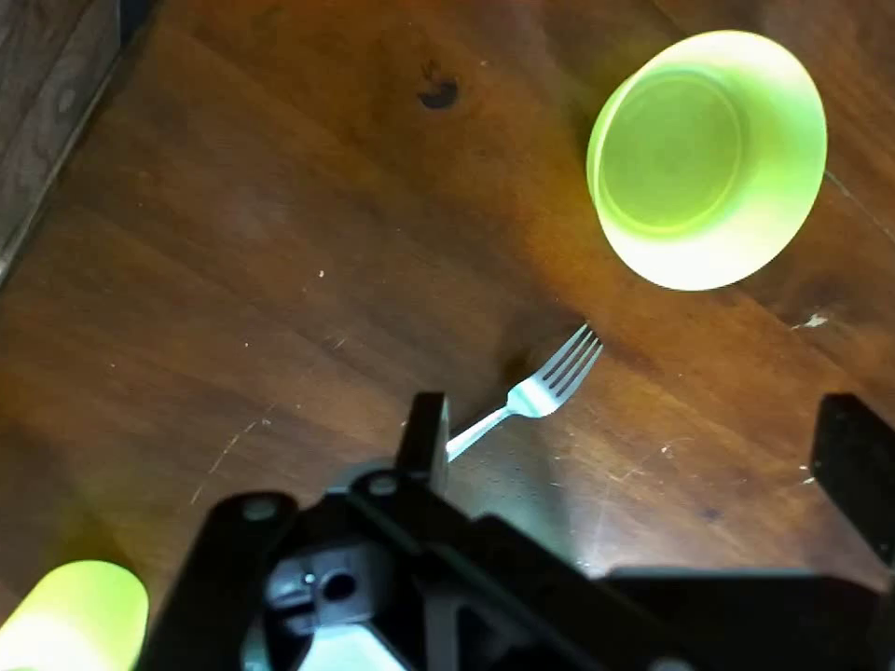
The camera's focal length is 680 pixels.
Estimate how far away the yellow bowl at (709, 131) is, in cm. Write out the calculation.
Real size ~ 11.6 cm
Edge pixels: (637, 71), (782, 248)
Size in pixels = sqrt((782 - 637)**2 + (248 - 71)**2) = 229 px
Distance from the camera = focal length * real size / size in pixels = 680 * 11.6 / 229 = 34.4 cm
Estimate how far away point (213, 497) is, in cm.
38.4
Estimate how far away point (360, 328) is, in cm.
36.6
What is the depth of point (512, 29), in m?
0.328
